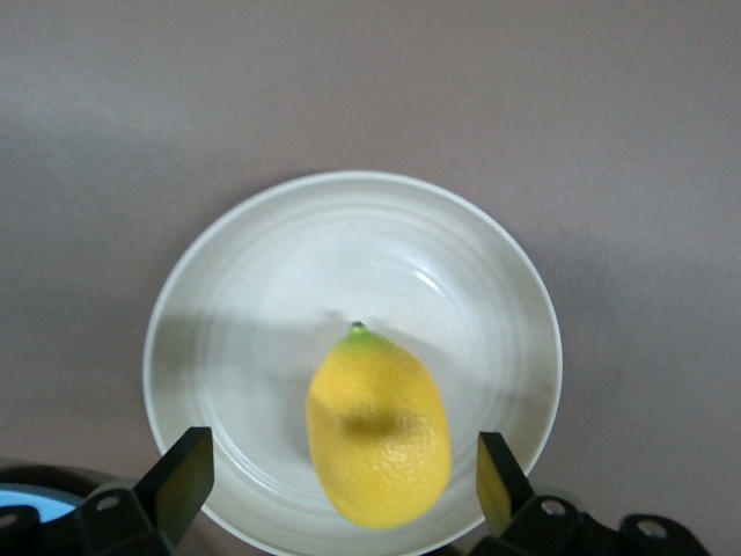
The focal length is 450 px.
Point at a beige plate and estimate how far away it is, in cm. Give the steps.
Location: (291, 266)
Edge pixels: (142, 363), (562, 363)
Size in the image = 562 - 142 = 420 px
True size ~ 19.4 cm
Depth = focal length * true size / size in the image = 450 * 19.4 / 420 = 20.8 cm
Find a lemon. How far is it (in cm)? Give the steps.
Location: (378, 431)
Edge pixels: (355, 324), (396, 528)
Size in the image = sqrt((396 - 355)**2 + (528 - 324)**2) = 208 px
True size ~ 9.0 cm
Depth = focal length * true size / size in the image = 450 * 9.0 / 208 = 19.5 cm
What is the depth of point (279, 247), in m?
0.210
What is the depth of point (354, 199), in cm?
20.2
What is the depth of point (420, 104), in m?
0.213
